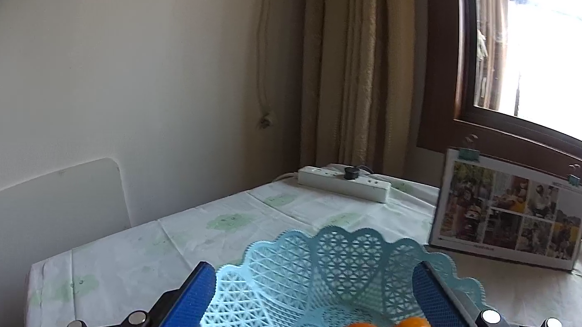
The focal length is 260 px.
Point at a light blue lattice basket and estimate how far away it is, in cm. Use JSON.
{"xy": [334, 278], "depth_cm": 24.1}
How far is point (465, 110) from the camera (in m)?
0.736
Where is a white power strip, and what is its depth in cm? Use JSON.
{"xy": [364, 187], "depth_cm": 47.1}
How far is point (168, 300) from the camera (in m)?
0.076
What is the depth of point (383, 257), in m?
0.244
